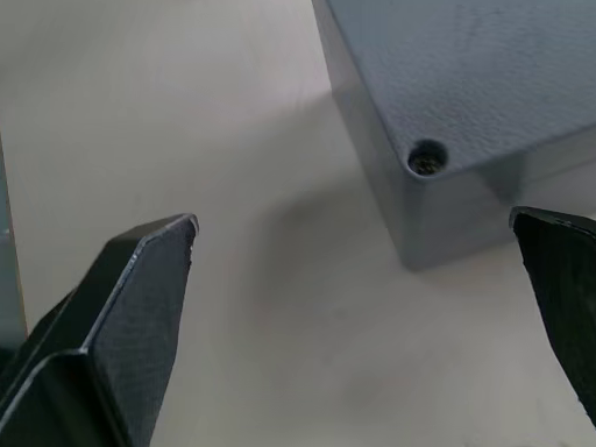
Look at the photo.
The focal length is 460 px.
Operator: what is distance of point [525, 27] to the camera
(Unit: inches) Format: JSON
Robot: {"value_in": 3.6}
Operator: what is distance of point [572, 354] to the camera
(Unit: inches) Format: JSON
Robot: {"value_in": 3.1}
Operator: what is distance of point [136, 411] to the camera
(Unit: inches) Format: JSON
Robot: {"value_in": 2.7}
